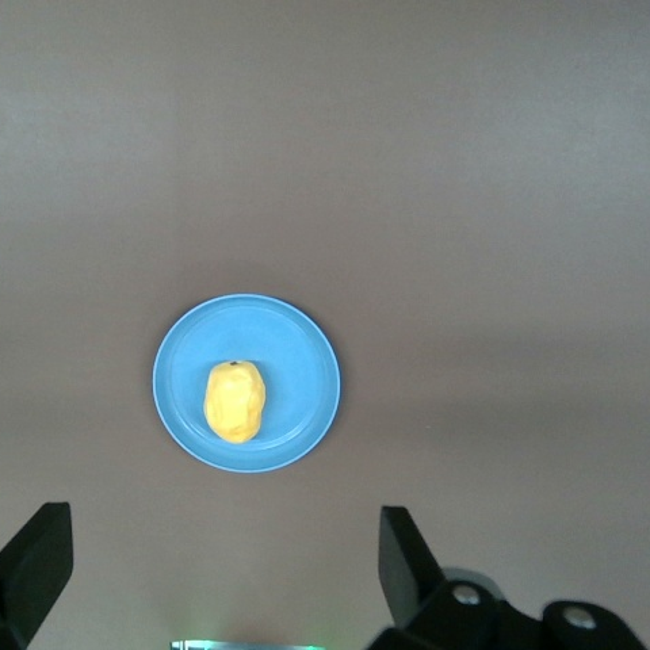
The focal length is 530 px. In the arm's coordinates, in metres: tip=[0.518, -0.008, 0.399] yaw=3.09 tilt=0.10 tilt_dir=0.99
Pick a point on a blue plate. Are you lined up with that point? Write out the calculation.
Blue plate: at (253, 328)
Spot straight below the gripper: (269, 308)
Gap right in the image ≈ -0.017 m
Gap up in the image ≈ -0.022 m
Image right, in the arm's axes = (cos(yaw), sin(yaw)) = (cos(3.09), sin(3.09)) = (-0.999, 0.052)
Image up, in the arm's axes = (-sin(yaw), cos(yaw)) = (-0.052, -0.999)
Move = gap right × image right + gap up × image up = -0.017 × (-0.999, 0.052) + (-0.022) × (-0.052, -0.999) = (0.018, 0.021) m
Goal = tip + move = (0.518, -0.008) + (0.018, 0.021) = (0.536, 0.013) m
Length of the move = √(0.018² + 0.021²) = 0.028 m
Lined up (within 0.02 m)? 0.028 ≥ 0.02, so no
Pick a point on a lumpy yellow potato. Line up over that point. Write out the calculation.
Lumpy yellow potato: at (236, 385)
Spot straight below the gripper: (269, 308)
Gap right in the image ≈ -0.033 m
Gap up in the image ≈ -0.071 m
Image right, in the arm's axes = (cos(yaw), sin(yaw)) = (cos(3.09), sin(3.09)) = (-0.999, 0.052)
Image up, in the arm's axes = (-sin(yaw), cos(yaw)) = (-0.052, -0.999)
Move = gap right × image right + gap up × image up = -0.033 × (-0.999, 0.052) + (-0.071) × (-0.052, -0.999) = (0.037, 0.069) m
Goal = tip + move = (0.518, -0.008) + (0.037, 0.069) = (0.555, 0.061) m
Length of the move = √(0.037² + 0.069²) = 0.078 m
Lined up before moving (within 0.02 m)? 0.078 ≥ 0.02, so no
